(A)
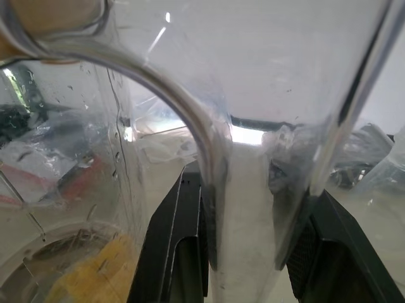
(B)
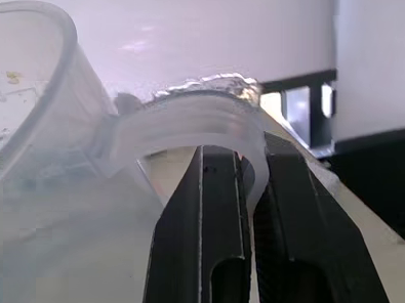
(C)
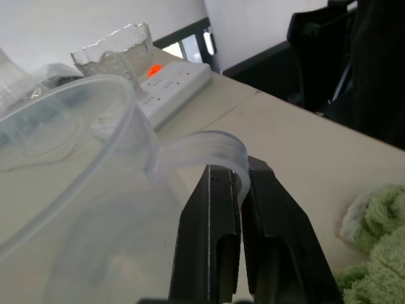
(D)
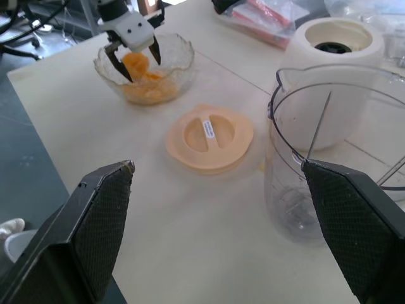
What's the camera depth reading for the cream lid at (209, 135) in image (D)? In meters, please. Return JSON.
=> {"value_m": 0.378}
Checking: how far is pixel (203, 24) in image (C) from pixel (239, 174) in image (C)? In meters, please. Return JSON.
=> {"value_m": 0.887}
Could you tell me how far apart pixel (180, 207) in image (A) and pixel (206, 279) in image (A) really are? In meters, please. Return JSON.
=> {"value_m": 0.024}
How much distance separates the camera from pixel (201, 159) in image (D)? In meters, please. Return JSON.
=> {"value_m": 0.362}
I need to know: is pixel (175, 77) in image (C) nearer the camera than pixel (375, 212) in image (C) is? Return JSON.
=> {"value": false}
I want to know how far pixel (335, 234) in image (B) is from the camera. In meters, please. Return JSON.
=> {"value_m": 0.065}
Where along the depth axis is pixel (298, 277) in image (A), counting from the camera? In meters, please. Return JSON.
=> {"value_m": 0.067}
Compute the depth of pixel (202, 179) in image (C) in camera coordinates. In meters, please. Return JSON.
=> {"value_m": 0.074}
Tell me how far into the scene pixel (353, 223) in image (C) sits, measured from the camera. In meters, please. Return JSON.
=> {"value_m": 0.155}
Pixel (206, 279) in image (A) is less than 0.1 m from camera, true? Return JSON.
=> {"value": true}
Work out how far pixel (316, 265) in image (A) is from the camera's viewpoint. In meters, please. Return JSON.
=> {"value_m": 0.063}
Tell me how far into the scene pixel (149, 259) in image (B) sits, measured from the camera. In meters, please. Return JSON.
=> {"value_m": 0.064}
